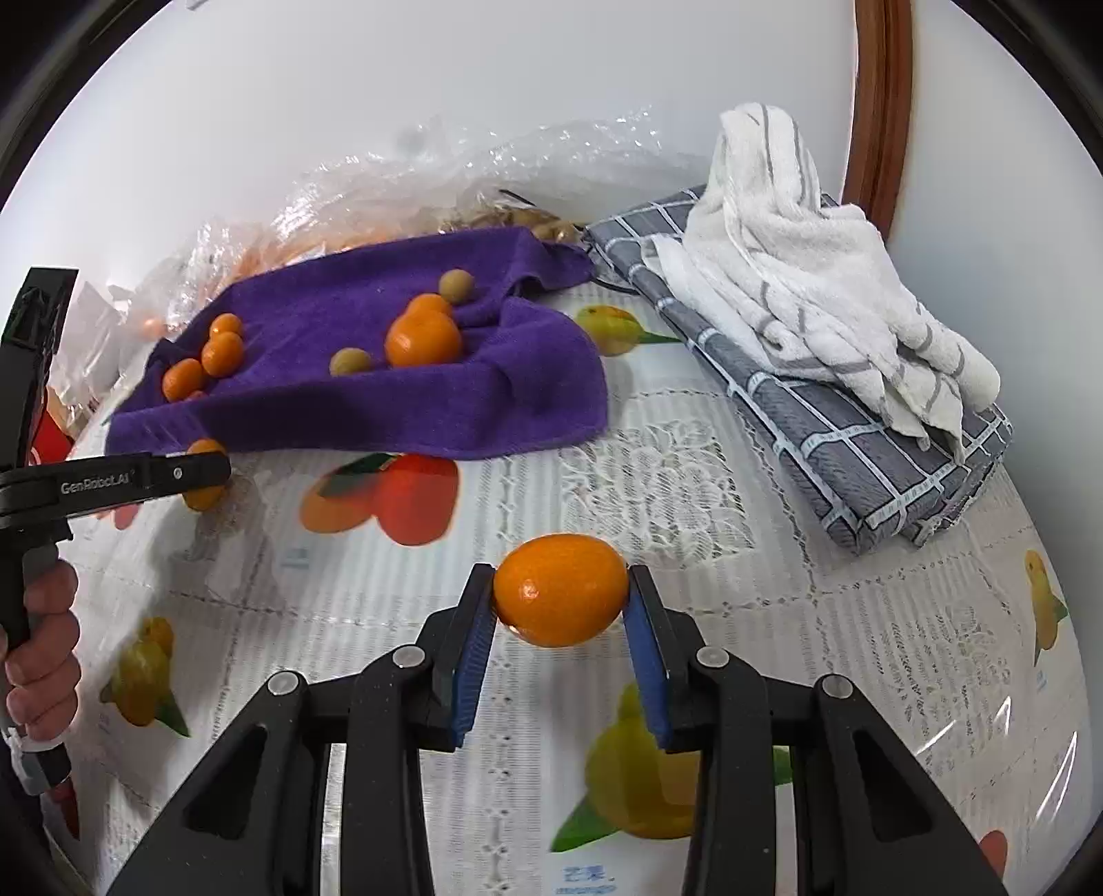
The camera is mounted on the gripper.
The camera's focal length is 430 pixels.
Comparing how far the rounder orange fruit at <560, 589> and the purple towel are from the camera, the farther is the purple towel.
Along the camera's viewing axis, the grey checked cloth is 6in out.
